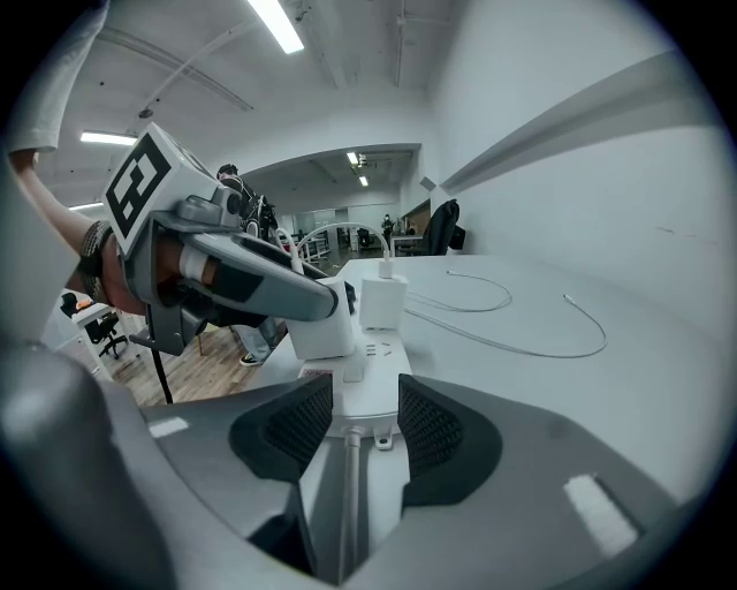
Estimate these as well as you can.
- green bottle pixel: No green bottle in this image
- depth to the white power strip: 5.2 inches
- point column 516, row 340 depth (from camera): 7.0 inches
